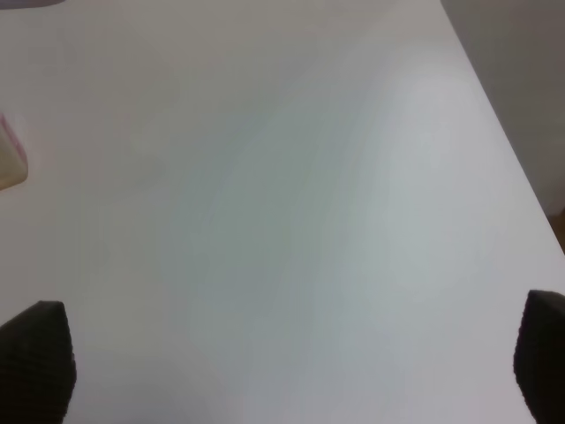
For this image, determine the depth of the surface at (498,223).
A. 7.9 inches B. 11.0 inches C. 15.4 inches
C
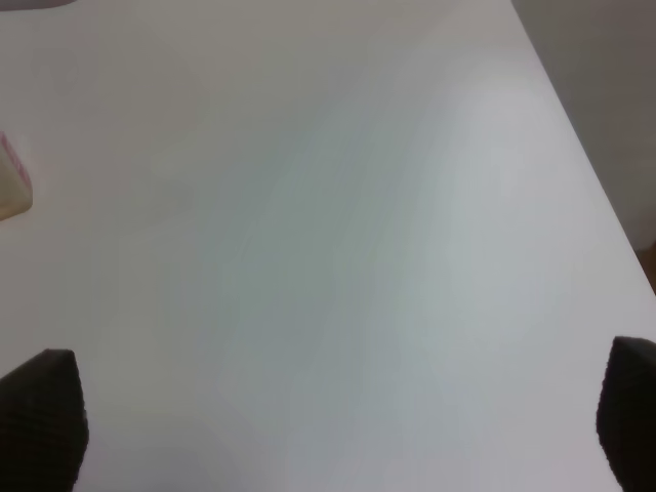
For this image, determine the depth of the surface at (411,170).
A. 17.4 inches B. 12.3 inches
A
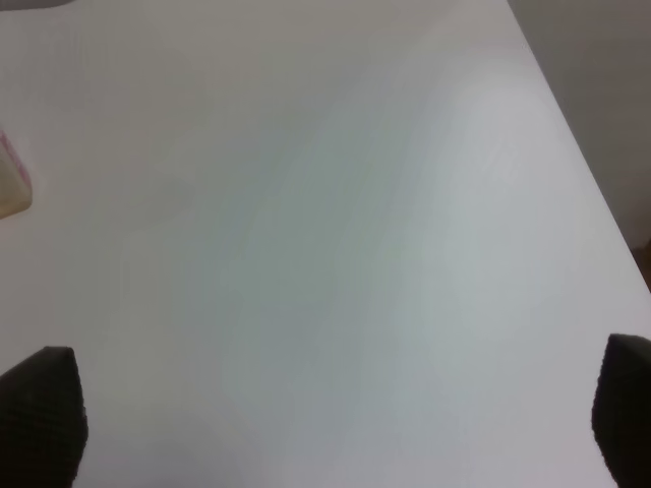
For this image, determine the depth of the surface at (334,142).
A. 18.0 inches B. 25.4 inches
A
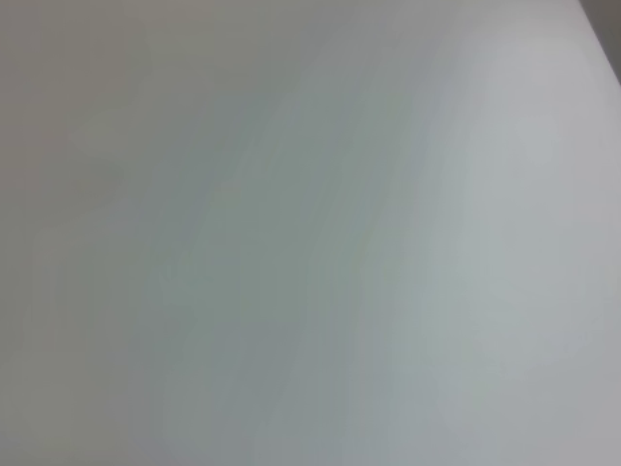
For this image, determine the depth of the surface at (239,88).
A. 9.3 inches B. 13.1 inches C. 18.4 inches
C
